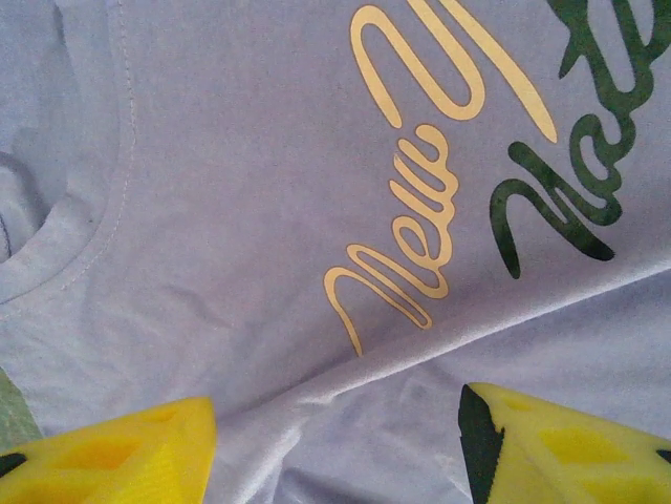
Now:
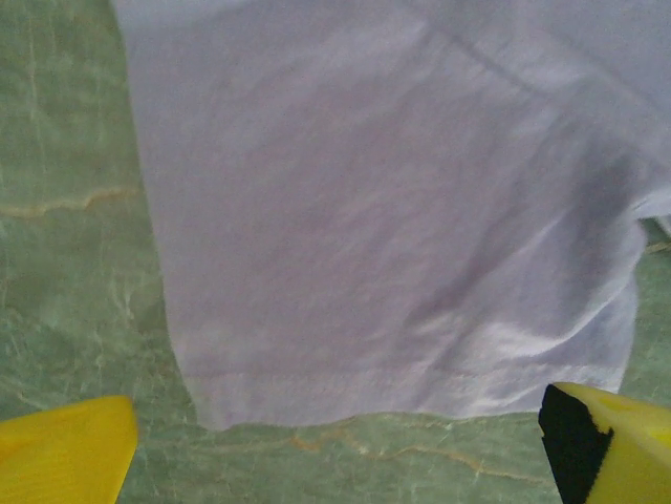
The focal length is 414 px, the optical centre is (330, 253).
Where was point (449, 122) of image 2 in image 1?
[316, 379]
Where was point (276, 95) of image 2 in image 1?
[185, 379]
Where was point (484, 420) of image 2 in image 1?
out of view
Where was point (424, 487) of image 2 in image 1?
out of view
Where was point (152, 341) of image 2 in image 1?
out of view
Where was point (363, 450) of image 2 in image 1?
out of view
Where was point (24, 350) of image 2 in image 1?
out of view
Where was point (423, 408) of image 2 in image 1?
out of view
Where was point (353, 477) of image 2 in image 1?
out of view
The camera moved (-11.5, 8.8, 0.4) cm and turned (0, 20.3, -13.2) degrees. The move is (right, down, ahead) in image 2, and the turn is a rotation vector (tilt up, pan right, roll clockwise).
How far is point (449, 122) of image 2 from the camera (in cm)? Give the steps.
Same point in image 1: (316, 379)
Lens distortion: small
Without the rotation = (316, 379) rotated by (0, -20.3, 13.2) degrees = (130, 366)
Shift in x = 130 - 449 = -319 px
Pixels from centre = 130 - 330 = -200 px
Depth = (focal length * move right - pixels from centre * move ahead) / shift = (414 * (-11.5) - (-200) * 0.4) / (-319) = (-4761 - (-80)) / (-319) = -4681 / (-319) = 14.7 cm
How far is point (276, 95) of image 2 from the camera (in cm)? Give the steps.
Same point in image 1: (185, 379)
Lens distortion: small
Without the rotation = (185, 379) rotated by (0, -20.3, 13.2) degrees = (-46, 344)
Shift in x = -46 - 276 = -322 px
Pixels from centre = -46 - 330 = -376 px
Depth = (focal length * move right - pixels from centre * move ahead) / shift = (414 * (-11.5) - (-376) * 0.4) / (-322) = (-4761 - (-150.4)) / (-322) = -4610.6 / (-322) = 14.3 cm
